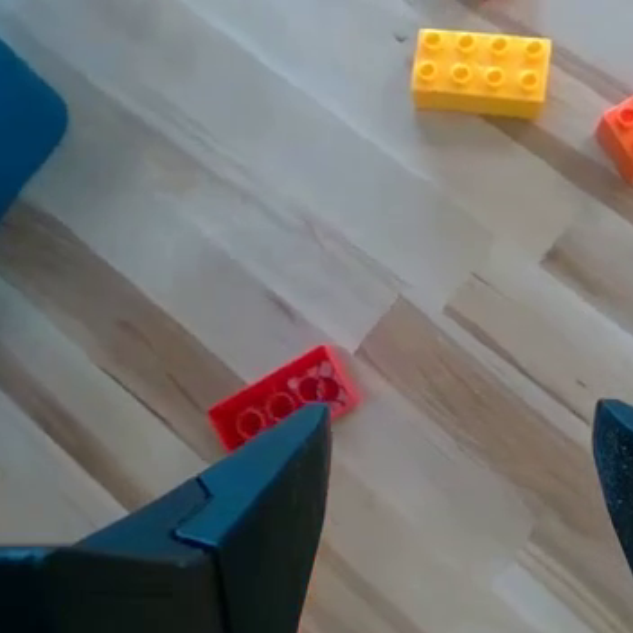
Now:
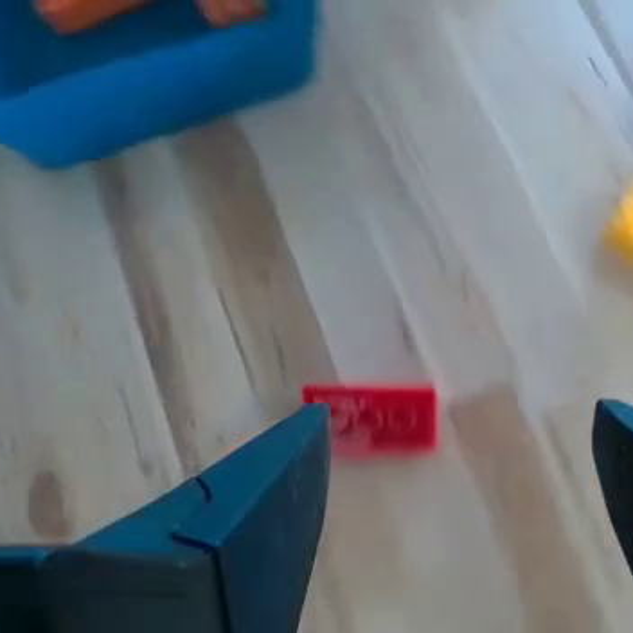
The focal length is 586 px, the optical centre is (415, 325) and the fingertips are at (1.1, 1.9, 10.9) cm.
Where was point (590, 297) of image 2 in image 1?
[434, 172]
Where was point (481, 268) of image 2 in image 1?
[320, 207]
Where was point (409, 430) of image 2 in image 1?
[322, 395]
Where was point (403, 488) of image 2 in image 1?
[354, 447]
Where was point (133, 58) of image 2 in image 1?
out of view
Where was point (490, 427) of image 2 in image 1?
[402, 348]
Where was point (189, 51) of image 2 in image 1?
out of view
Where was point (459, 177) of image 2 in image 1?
[255, 130]
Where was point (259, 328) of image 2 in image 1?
[157, 379]
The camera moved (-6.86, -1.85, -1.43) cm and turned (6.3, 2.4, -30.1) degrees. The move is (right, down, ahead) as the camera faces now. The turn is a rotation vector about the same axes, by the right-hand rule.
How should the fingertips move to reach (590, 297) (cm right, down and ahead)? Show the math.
Match in image 1: (434, 172)
Lens distortion: small
Without the rotation = (434, 172) rotated by (-6.3, -2.4, 30.1) degrees = (467, 260)
Parallax in x = 467 − 590 = -123 px
Pixels from centre = 467 − 415 = 52 px
Depth = (focal length × move right − pixels from centre × move ahead) ÷ parallax = (586 × (-6.86) − 52 × (-1.43)) ÷ (-123) = (-4019.96 − (-74.36)) ÷ (-123) = -3945.6 ÷ (-123) = 32.1 cm
Right of the camera = (x − centre x) × depth ÷ focal length = (590 − 415) × 32.1 ÷ 586 = 9.6 cm
Down from the camera = (y − centre y) × depth ÷ focal length = (297 − 325) × 32.1 ÷ 586 = -1.5 cm
From the fingertips = (right, down, depth) − fingertips = (9.6, -1.5, 32.1) − (1.1, 1.9, 10.9) = (8.5, -3.4, 21.2) cm
Would the fingertips close on that exact spot? no
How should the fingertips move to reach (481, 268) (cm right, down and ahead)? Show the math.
Match in image 1: (320, 207)
Lens distortion: small
Without the rotation = (320, 207) rotated by (-6.3, -2.4, 30.1) degrees = (353, 232)
Parallax in x = 353 − 481 = -128 px
Pixels from centre = 353 − 415 = -62 px
Depth = (focal length × move right − pixels from centre × move ahead) ÷ parallax = (586 × (-6.86) − (-62) × (-1.43)) ÷ (-128) = (-4019.96 − 88.66) ÷ (-128) = -4108.62 ÷ (-128) = 32.1 cm
Right of the camera = (x − centre x) × depth ÷ focal length = (481 − 415) × 32.1 ÷ 586 = 3.6 cm
Down from the camera = (y − centre y) × depth ÷ focal length = (268 − 325) × 32.1 ÷ 586 = -3.1 cm
From the fingertips = (right, down, depth) − fingertips = (3.6, -3.1, 32.1) − (1.1, 1.9, 10.9) = (2.5, -5.0, 21.2) cm
Would the fingertips close on that exact spot? no
